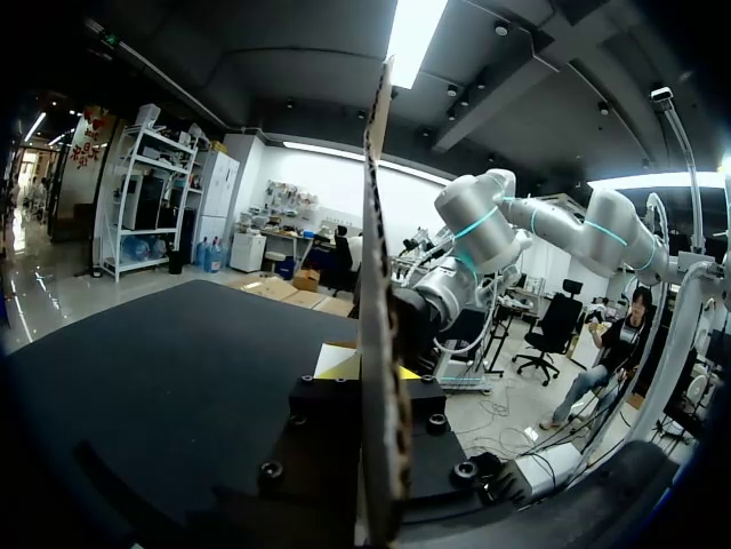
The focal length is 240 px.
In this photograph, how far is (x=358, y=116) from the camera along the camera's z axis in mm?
4120

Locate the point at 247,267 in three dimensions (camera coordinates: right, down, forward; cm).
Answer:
(-196.1, -1.7, 359.8)

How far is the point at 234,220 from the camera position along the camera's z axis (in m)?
4.164

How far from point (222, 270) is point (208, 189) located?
4.458ft

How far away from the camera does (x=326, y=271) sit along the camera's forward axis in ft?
13.661

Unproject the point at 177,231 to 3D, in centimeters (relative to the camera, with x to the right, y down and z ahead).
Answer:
(-277.0, -53.2, 269.3)

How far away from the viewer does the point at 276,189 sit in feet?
15.541

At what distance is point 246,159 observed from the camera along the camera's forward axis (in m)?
4.037

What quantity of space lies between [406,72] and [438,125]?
101.62 inches

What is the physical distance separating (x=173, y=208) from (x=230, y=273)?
139.7 cm

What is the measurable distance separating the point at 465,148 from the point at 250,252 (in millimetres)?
4595

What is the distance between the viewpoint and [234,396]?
0.875 feet

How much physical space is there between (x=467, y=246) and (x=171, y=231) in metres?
3.699

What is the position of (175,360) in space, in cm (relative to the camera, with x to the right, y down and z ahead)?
(-31.0, 14.9, 27.6)

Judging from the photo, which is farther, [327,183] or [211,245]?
[327,183]

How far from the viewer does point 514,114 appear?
254.3 cm

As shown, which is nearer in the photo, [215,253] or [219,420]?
[219,420]

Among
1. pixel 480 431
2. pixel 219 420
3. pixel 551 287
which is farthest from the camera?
pixel 551 287

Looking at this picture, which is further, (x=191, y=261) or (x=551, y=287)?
(x=551, y=287)

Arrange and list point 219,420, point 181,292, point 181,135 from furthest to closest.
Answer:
point 181,135 → point 181,292 → point 219,420

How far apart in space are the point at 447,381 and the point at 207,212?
159.71 inches

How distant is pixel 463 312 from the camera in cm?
128.0

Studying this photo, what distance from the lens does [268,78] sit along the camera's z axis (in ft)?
9.512
